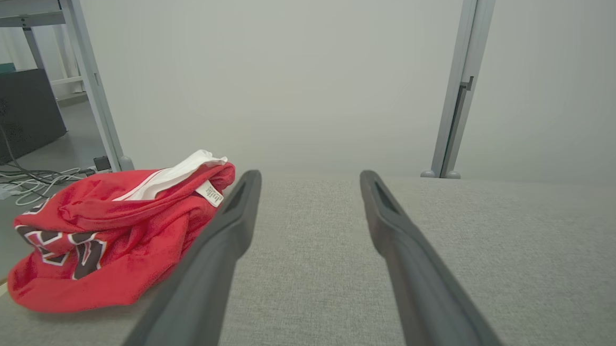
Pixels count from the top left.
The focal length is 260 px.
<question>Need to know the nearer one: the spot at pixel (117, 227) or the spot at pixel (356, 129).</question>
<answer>The spot at pixel (117, 227)</answer>
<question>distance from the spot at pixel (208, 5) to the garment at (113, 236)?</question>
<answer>611 mm</answer>
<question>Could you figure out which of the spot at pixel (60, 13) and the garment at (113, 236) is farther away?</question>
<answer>The spot at pixel (60, 13)</answer>
